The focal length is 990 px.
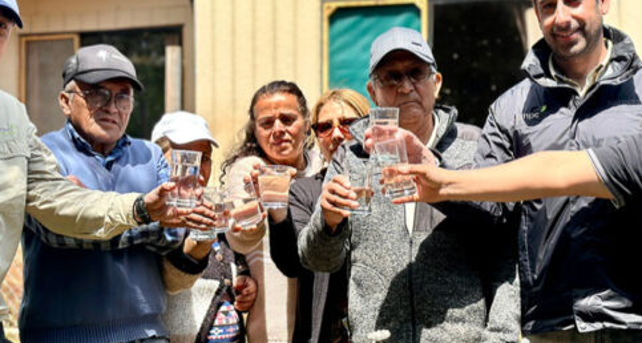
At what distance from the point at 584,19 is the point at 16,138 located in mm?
2162

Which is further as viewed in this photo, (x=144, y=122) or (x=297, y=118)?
(x=144, y=122)

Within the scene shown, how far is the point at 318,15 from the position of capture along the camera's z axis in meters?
10.6

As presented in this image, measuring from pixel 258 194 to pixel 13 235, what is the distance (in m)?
0.93

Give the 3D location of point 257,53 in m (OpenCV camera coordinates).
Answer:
(-0.69, -1.28, 10.83)

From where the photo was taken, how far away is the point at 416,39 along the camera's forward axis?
3.80 meters

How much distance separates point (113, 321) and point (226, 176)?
3.51ft

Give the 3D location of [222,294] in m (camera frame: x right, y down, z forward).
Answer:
(-0.46, 0.58, 4.65)

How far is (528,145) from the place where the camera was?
12.1ft

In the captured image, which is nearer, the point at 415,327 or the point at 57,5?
the point at 415,327

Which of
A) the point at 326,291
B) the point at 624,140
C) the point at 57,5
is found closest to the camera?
the point at 624,140

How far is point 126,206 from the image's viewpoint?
3.74 meters

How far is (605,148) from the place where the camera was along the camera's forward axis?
130 inches

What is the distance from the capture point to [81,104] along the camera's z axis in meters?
4.00

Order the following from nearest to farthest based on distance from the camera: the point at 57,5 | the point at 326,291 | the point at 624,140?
the point at 624,140
the point at 326,291
the point at 57,5

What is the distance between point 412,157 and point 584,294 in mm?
774

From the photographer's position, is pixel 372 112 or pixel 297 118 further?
pixel 297 118

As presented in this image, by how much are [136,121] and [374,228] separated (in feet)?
34.3

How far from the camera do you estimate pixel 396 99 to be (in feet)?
12.4

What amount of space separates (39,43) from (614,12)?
7.16 meters

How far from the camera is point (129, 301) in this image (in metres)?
3.87

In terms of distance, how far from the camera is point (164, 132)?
497 cm

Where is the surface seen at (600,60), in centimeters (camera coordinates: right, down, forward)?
(105, -42, 372)
